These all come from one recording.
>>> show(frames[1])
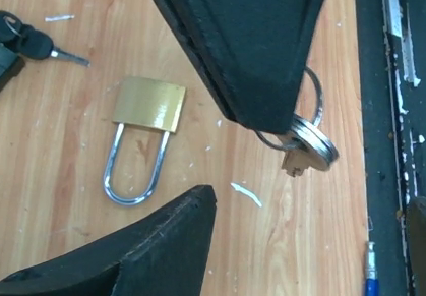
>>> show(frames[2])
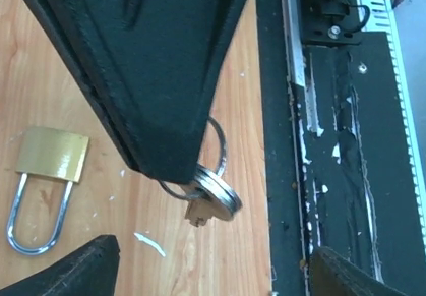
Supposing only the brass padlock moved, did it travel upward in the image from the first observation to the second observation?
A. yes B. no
B.

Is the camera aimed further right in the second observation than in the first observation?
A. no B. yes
B.

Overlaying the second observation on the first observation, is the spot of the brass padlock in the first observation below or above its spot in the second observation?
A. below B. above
B.

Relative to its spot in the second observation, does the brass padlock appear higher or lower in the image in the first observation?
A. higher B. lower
A.

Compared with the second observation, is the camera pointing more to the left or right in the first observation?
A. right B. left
B.

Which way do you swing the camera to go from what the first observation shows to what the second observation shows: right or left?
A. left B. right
B.

